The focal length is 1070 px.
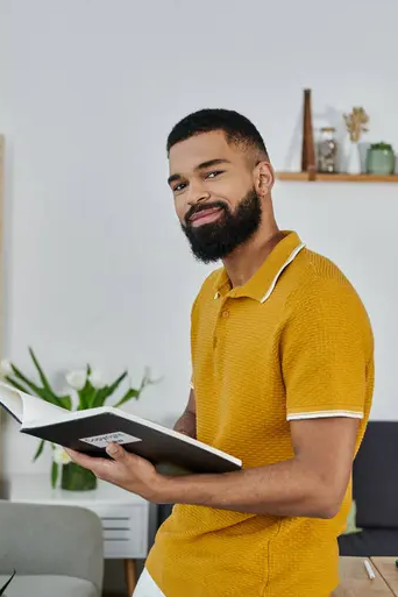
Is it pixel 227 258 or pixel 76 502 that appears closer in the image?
pixel 227 258

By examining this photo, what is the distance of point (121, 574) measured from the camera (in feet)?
13.6

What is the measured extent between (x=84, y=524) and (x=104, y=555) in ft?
1.13

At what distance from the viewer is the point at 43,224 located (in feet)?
13.4

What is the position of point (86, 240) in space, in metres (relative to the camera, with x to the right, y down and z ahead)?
(-0.43, -0.22, 4.10)

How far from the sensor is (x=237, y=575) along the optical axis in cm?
152

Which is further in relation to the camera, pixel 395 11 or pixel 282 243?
pixel 395 11

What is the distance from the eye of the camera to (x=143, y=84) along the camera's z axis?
160 inches

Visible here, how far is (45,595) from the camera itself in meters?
2.98

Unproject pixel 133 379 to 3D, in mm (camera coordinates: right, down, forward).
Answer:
(-253, 314, 4101)

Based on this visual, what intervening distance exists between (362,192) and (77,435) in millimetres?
2862

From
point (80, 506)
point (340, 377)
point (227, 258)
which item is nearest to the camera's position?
point (340, 377)

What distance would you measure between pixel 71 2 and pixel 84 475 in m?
1.76

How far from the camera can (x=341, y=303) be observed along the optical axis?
1459 millimetres

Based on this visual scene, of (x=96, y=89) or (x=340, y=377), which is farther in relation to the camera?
(x=96, y=89)

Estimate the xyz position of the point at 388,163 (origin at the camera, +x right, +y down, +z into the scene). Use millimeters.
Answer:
(708, -505, 4002)

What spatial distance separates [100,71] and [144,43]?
20 centimetres

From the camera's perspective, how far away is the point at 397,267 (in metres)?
4.13

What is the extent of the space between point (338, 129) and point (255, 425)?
2.76m

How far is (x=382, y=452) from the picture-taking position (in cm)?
386

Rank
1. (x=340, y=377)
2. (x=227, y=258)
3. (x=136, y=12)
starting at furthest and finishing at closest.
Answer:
1. (x=136, y=12)
2. (x=227, y=258)
3. (x=340, y=377)

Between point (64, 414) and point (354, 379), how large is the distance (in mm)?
388

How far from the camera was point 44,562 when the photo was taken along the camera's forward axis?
3.20m
